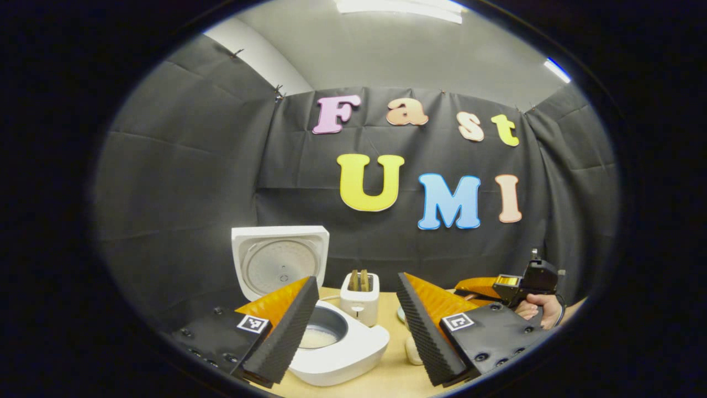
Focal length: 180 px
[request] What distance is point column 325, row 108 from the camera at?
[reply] 102.8 centimeters
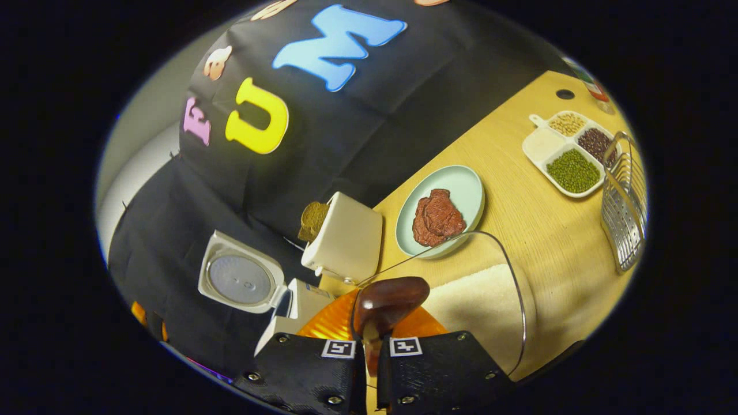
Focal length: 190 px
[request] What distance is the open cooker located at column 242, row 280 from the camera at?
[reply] 38.4 centimeters
